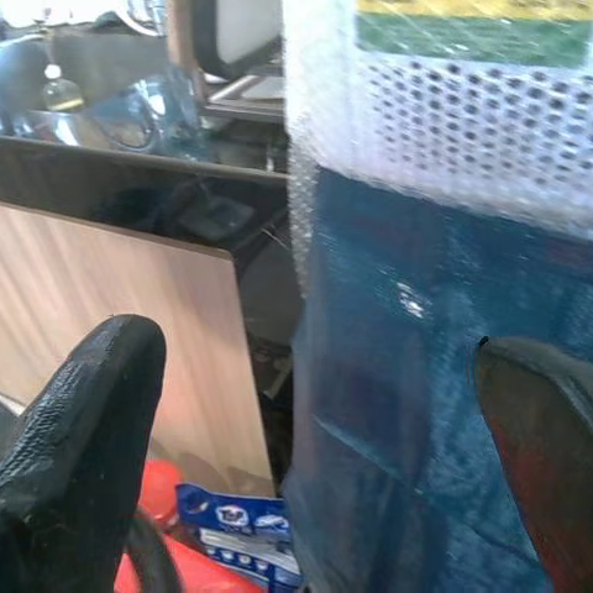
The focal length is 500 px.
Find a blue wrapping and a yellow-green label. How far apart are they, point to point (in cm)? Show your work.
Blue wrapping: at (402, 505), depth ≈ 35.5 cm
Yellow-green label: at (507, 31), depth ≈ 16.4 cm
Gap in the image plane ≈ 23.9 cm
Depth gap = 35.5 - 16.4 = 19.1 cm
Distance = √(gap in the image plane² + depth gap²) = √(23.9² + 19.1²) = 30.6 cm
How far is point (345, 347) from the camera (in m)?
0.33
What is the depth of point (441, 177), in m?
0.22
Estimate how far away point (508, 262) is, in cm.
23.0
